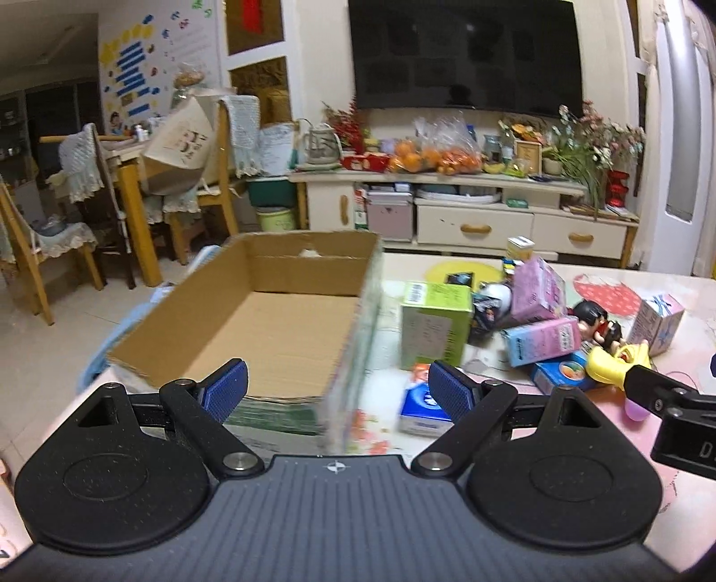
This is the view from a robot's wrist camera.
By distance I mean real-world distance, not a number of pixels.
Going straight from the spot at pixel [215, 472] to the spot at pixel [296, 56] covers 1.866 m.
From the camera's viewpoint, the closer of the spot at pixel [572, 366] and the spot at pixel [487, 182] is the spot at pixel [572, 366].
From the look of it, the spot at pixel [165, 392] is 0.091 m from the camera.
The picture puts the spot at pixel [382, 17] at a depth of 1.131 m.
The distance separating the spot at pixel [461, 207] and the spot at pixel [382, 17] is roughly 0.975 m.
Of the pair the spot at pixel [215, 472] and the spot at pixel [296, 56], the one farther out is the spot at pixel [296, 56].
